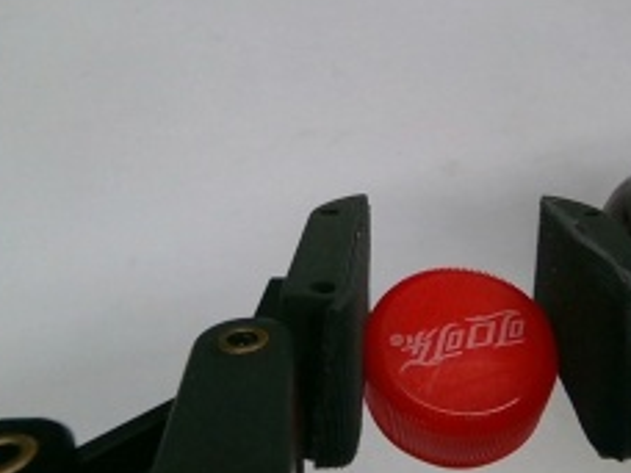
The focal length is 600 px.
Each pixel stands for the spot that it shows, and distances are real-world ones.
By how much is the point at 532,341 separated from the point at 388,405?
2.5cm

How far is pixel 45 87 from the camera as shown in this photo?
284mm

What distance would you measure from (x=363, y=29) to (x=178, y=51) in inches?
4.22

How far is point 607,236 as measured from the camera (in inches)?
3.38

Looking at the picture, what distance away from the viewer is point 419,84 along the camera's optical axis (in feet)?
1.10

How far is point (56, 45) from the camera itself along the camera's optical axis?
298 mm

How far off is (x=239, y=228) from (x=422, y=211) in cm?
8.7

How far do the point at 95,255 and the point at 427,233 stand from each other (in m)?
0.14

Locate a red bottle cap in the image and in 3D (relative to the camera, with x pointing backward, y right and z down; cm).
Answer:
(460,360), at (-8.8, 2.2, 1.9)

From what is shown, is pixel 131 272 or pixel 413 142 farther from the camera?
pixel 413 142

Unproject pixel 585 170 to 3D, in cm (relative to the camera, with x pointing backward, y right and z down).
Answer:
(-32.8, 15.6, -3.9)

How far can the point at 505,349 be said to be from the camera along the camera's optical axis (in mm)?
89

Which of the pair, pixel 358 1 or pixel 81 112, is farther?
pixel 358 1

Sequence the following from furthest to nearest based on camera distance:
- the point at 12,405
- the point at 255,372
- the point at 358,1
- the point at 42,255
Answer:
the point at 358,1 → the point at 42,255 → the point at 12,405 → the point at 255,372

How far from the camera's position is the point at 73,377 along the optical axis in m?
0.22

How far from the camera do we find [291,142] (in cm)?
29.6

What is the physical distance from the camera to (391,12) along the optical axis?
36.5 centimetres

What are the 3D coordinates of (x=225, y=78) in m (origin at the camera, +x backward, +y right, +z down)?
(-0.308, -0.043, -0.078)
